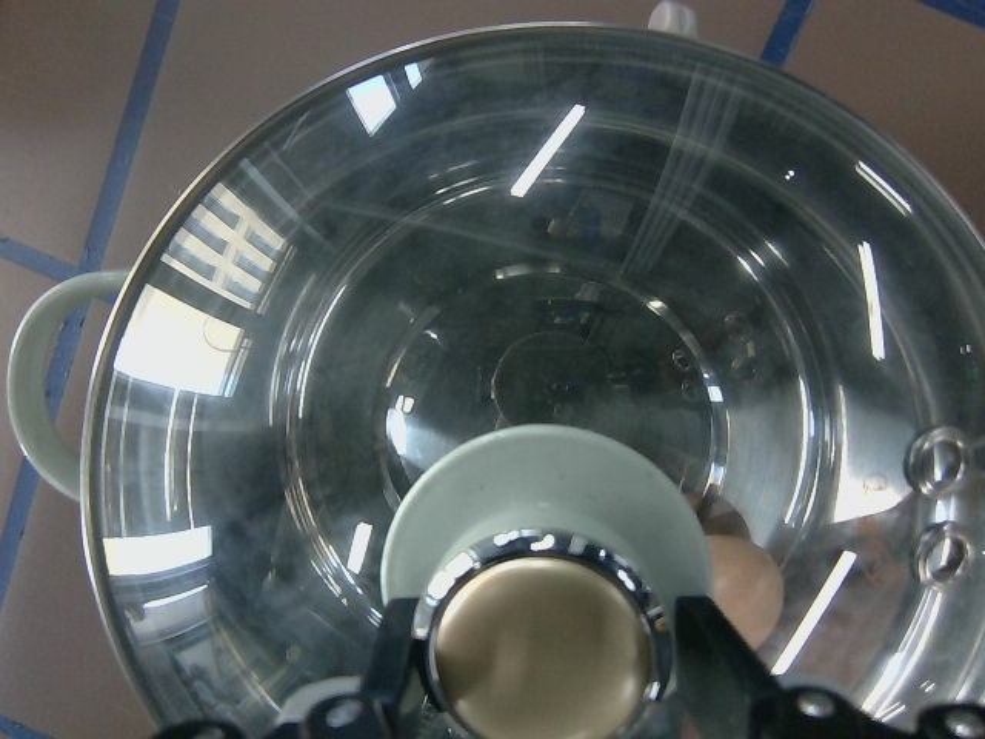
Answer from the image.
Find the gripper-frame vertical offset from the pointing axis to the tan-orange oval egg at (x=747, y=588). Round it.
1 inch down
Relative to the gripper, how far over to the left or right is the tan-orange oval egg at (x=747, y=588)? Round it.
3 inches right
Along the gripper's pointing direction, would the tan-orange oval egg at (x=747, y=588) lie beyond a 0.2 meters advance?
nope
